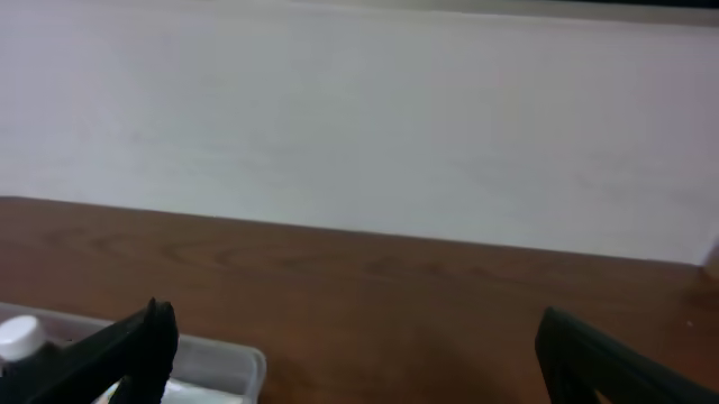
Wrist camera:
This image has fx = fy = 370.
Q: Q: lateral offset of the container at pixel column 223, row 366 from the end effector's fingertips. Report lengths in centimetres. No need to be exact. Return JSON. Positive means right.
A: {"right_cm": -12}
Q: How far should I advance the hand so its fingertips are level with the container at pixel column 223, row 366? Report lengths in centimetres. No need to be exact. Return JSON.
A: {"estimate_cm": 16}
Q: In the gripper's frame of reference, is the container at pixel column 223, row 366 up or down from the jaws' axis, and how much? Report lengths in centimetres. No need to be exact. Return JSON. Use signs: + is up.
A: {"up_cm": -20}
